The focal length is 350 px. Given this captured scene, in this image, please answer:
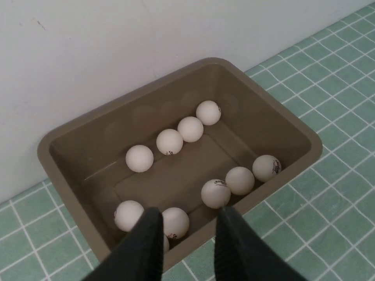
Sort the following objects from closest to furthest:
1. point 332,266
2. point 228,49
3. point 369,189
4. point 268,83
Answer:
point 332,266
point 369,189
point 228,49
point 268,83

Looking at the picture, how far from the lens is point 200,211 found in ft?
1.58

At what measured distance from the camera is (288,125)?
46.9cm

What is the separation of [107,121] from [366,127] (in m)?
0.42

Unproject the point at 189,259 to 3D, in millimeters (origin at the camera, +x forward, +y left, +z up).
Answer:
(443, -3, -150)

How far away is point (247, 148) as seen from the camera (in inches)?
21.76

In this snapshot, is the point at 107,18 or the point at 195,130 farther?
the point at 195,130

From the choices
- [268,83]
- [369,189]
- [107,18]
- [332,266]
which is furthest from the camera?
[268,83]

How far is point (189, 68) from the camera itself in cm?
52.3

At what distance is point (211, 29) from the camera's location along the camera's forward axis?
0.52 meters

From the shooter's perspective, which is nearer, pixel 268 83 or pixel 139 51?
pixel 139 51

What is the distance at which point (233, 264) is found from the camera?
0.287ft

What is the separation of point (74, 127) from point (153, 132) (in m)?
0.14

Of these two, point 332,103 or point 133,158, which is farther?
point 332,103

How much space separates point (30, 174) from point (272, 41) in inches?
18.14

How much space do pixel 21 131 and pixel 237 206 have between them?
277mm

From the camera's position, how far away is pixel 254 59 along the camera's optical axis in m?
0.65

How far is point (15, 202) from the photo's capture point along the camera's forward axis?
481 millimetres

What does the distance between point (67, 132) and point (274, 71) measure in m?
0.40

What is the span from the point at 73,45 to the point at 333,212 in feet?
1.31

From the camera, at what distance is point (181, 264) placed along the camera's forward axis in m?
0.44

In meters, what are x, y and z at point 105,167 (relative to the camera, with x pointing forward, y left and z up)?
(0.521, 0.122, -0.040)

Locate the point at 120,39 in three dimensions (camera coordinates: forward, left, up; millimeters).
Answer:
(431, 81, 123)
